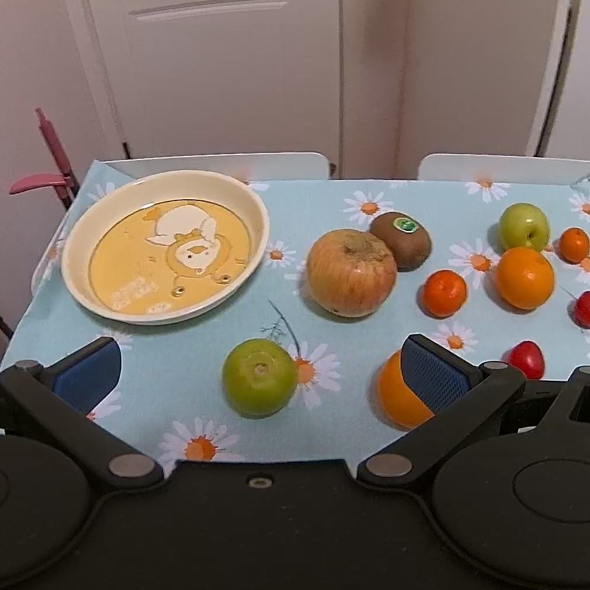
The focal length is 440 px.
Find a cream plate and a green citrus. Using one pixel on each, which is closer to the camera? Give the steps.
Cream plate: at (80, 240), depth ≈ 42.1 cm
Green citrus: at (259, 377), depth ≈ 28.0 cm
Depths: 28.0 < 42.1
Closer to the camera: green citrus
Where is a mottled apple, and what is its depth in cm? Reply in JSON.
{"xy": [351, 272], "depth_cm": 31.9}
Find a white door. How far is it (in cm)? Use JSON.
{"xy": [208, 12], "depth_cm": 116.6}
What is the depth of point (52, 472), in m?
0.055
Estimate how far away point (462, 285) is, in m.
0.336
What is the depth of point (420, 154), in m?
1.130
